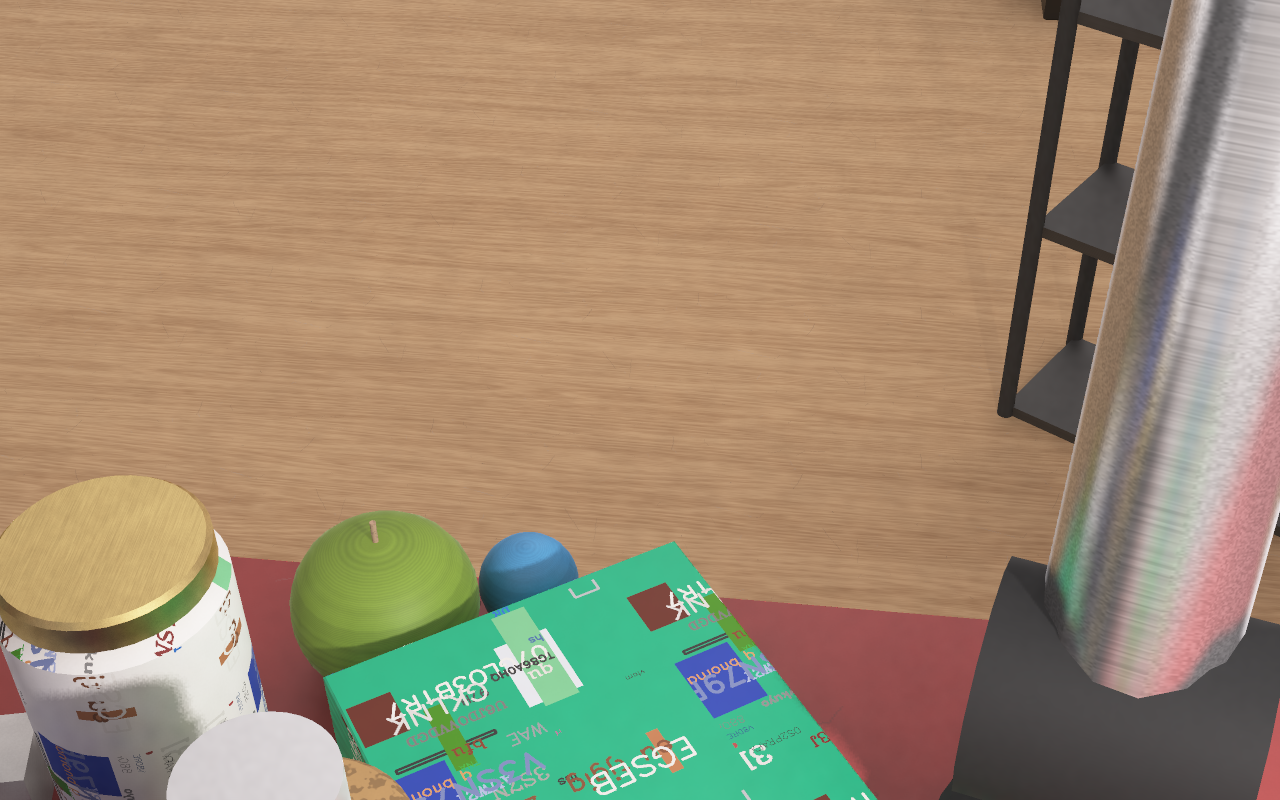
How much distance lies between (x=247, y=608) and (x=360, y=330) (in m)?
1.517

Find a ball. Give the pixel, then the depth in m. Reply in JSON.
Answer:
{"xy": [523, 569], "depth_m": 0.687}

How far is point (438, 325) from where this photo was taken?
87.61 inches

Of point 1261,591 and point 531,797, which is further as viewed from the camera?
point 1261,591

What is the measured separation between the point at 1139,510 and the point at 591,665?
22.7 cm

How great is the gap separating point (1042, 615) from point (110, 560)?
31.3 centimetres

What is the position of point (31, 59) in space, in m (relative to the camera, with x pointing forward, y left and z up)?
(2.828, 1.039, 0.581)

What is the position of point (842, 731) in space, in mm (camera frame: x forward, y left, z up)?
(670, -82, -134)

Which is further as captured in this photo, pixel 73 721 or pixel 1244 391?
pixel 73 721

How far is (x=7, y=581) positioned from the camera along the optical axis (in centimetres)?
56.3

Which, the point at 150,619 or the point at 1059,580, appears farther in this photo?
the point at 150,619

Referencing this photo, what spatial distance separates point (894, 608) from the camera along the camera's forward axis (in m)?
1.813

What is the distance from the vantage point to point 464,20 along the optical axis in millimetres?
2913

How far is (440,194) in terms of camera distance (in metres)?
2.477

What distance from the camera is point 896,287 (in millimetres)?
2275

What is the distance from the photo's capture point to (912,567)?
1.861 m

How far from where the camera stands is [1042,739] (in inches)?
19.83

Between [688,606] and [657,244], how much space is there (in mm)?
1748
